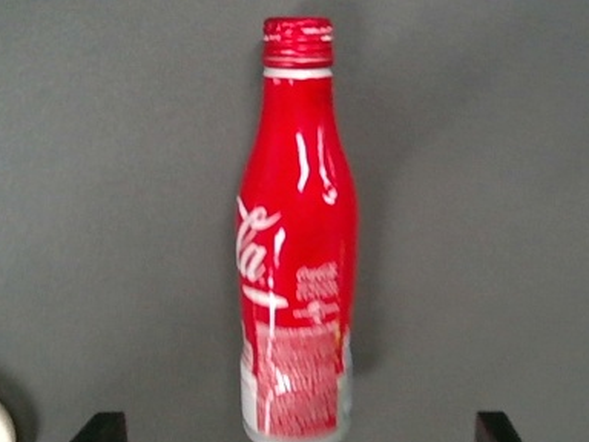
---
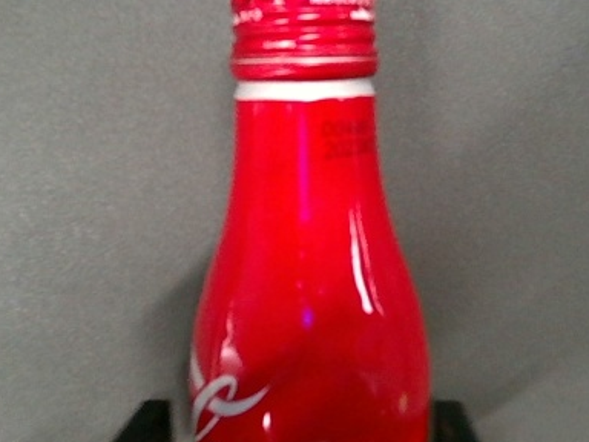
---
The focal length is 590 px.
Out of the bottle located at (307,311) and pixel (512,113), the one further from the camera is pixel (512,113).
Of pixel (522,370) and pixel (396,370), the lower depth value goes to pixel (396,370).
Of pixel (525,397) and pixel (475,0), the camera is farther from pixel (525,397).
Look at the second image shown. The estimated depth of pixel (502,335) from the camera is 15.4 cm.
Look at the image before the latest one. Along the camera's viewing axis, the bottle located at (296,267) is 23.7 cm out.
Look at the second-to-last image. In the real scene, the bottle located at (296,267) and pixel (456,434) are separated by 16.0 cm, point to point.
